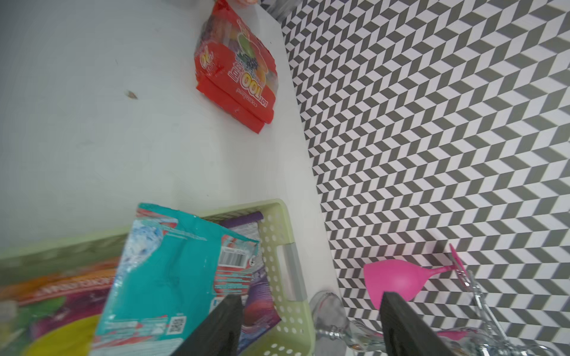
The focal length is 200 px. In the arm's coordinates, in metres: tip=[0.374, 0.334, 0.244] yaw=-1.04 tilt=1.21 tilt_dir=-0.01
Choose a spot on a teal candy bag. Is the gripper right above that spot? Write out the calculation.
Teal candy bag: at (187, 261)
Going straight down, the gripper lands at: (175, 295)
Gap right in the picture: about 0.004 m
Gap up in the picture: about 0.026 m
Picture right, in the arm's axes = (cos(yaw), sin(yaw)) = (cos(-1.04), sin(-1.04)) = (0.506, -0.862)
Picture up, in the arm's axes = (-sin(yaw), cos(yaw)) = (0.862, 0.506)
Move = gap right * picture right + gap up * picture up = 0.004 * (0.506, -0.862) + 0.026 * (0.862, 0.506) = (0.024, 0.010) m
Target = tip + move = (0.374, 0.334) + (0.024, 0.010) = (0.398, 0.344) m
Length of the move = sqrt(0.024^2 + 0.010^2) = 0.026 m
Lined up (within 0.02 m)? 0.026 >= 0.02, so no
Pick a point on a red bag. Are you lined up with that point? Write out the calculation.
Red bag: at (236, 72)
Going straight down, the gripper lands at: (175, 295)
Gap right in the picture: about 0.018 m
Gap up in the picture: about 0.298 m
Picture right, in the arm's axes = (cos(yaw), sin(yaw)) = (cos(-1.04), sin(-1.04)) = (0.506, -0.862)
Picture up, in the arm's axes = (-sin(yaw), cos(yaw)) = (0.862, 0.506)
Move = gap right * picture right + gap up * picture up = 0.018 * (0.506, -0.862) + 0.298 * (0.862, 0.506) = (0.266, 0.135) m
Target = tip + move = (0.374, 0.334) + (0.266, 0.135) = (0.640, 0.469) m
Length of the move = sqrt(0.266^2 + 0.135^2) = 0.298 m
Lined up (within 0.02 m)? 0.298 >= 0.02, so no
